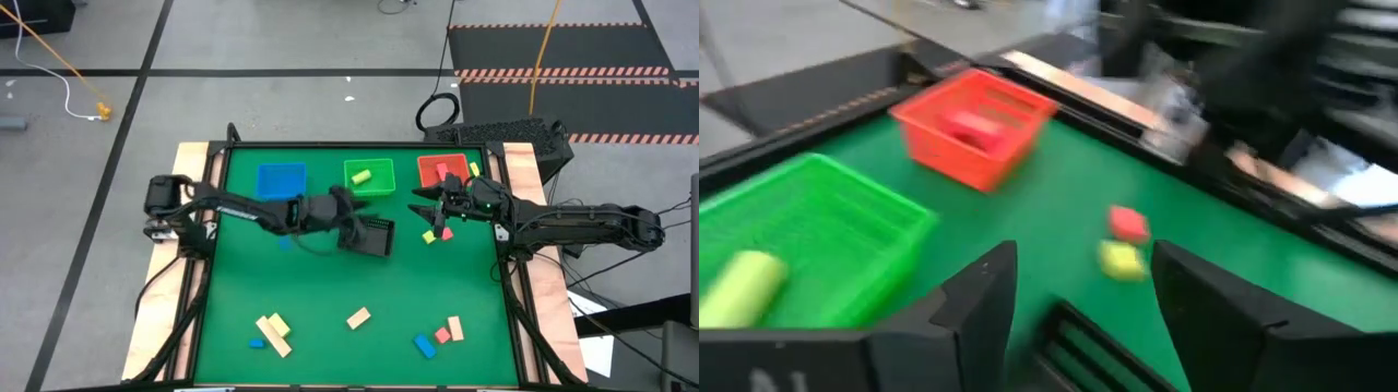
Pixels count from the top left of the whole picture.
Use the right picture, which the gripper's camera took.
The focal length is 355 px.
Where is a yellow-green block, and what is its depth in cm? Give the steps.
Location: (739, 288)
Edge pixels: (717, 276), (764, 312)
Size in the image = √((764 - 717)² + (312 - 276)²) = 59 px
Real size ≈ 3.4 cm
Distance = focal length × real size / size in the image = 355 × 3.4 / 59 = 20.5 cm
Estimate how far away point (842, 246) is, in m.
0.272
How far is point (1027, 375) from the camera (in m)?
0.232
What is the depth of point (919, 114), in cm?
35.4
